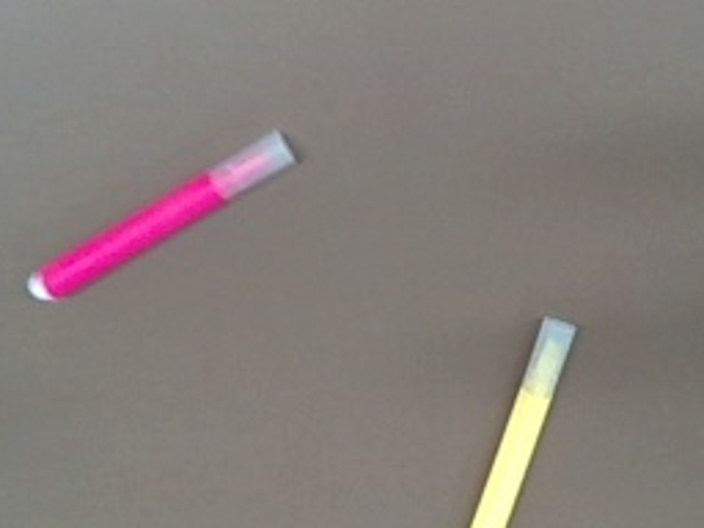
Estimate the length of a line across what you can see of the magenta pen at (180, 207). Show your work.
Physical span ~ 13.6 cm
Edges: (34, 293), (288, 145)
Span in pixels = sqrt((288 - 34)**2 + (293 - 145)**2) = 294 px
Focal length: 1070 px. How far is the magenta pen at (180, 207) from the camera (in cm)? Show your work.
Depth = focal length * physical span / span in pixels = 1070 * 13.6 / 294 = 49.5 cm
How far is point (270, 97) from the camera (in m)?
0.47
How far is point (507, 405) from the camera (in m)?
0.51
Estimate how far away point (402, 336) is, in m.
0.50
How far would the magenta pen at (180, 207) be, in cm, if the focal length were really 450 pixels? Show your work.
Depth = focal length * physical span / span in pixels = 450 * 13.6 / 294 = 20.8 cm
